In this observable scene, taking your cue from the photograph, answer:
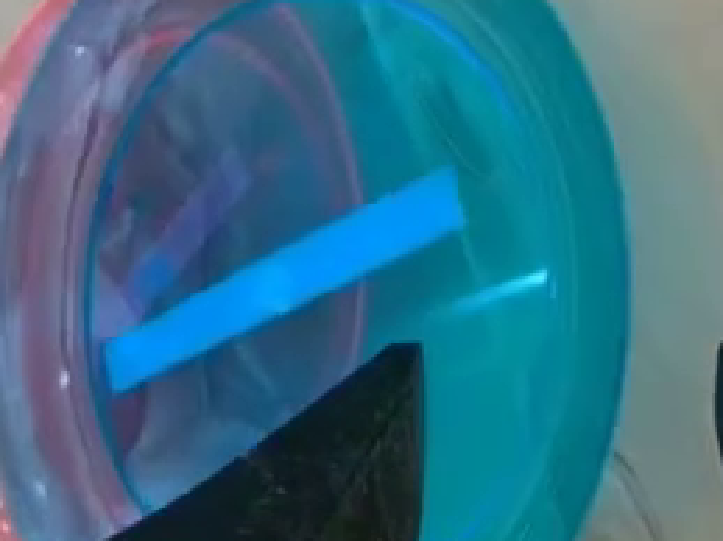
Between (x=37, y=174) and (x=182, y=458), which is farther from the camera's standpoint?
(x=37, y=174)

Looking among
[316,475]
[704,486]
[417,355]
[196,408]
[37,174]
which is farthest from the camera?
[37,174]

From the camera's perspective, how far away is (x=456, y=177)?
168mm

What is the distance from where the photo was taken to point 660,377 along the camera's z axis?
0.146 metres

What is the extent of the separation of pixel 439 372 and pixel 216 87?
86 mm

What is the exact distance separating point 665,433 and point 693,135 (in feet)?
0.163

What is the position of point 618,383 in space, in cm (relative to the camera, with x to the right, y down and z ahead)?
(4.3, 1.9, 14.9)

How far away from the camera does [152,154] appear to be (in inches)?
8.74

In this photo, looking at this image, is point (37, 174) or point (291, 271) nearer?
point (291, 271)

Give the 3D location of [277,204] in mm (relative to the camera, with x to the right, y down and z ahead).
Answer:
(-17, -14, 197)

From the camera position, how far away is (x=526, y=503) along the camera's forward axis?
0.517ft

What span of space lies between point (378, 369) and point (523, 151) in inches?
2.89

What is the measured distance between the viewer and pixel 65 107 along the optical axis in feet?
0.793

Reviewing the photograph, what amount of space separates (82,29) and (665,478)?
0.181 metres

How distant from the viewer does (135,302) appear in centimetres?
22.5

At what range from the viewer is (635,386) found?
0.488ft

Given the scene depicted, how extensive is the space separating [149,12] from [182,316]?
2.90 inches

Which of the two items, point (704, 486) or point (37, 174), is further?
point (37, 174)

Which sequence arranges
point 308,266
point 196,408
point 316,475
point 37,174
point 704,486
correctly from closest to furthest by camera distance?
point 316,475 → point 704,486 → point 308,266 → point 196,408 → point 37,174

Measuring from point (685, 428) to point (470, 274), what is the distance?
0.154 ft

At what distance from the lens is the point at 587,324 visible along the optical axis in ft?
0.495

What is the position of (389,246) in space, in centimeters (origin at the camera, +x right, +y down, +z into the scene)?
(0.6, -0.5, 17.6)

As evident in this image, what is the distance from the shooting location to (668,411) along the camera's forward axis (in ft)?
0.474
